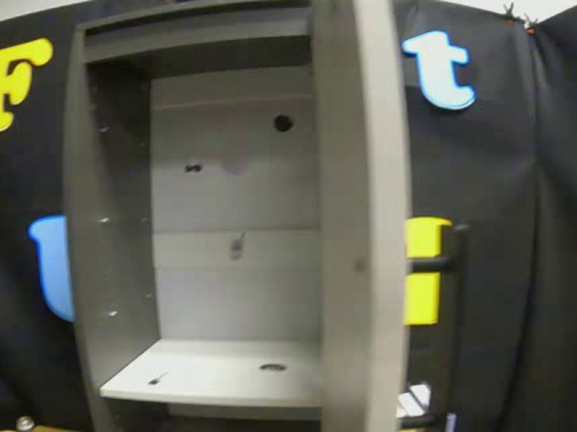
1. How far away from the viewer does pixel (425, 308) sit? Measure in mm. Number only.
1010
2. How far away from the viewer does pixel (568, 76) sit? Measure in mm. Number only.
915
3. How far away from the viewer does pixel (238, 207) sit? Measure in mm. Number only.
793
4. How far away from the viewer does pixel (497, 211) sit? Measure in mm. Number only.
1028
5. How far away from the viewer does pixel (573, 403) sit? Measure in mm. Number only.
816
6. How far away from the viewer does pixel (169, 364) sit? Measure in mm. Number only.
637
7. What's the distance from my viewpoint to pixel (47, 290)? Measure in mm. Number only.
875
